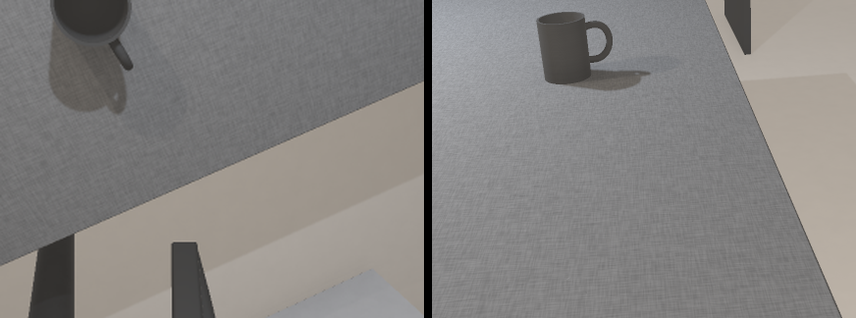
**Question:** Say the depth of the mug located at (92, 6).
**Answer:** Approximately 0.42 m.

**Question:** Quick one: depth of pixel (42, 231)?
**Answer:** Approximately 0.50 m.

**Question:** Any idea how far the mug located at (92, 6) is from pixel (412, 136)?
**Answer:** Approximately 1.53 m.

**Question:** From where this photo was taken, how far away is pixel (162, 219)?
**Answer:** Approximately 1.48 m.

**Question:** How far back from the lens is pixel (227, 254)?
**Answer:** Approximately 1.62 m.

**Question:** What distance separates pixel (274, 211) from the camera?
**Answer:** Approximately 1.61 m.

**Question:** How far away from the viewer does pixel (412, 136) sit?
**Answer:** Approximately 1.68 m.

**Question:** dist pixel (42, 231) to pixel (222, 288)?
**Answer:** Approximately 1.27 m.

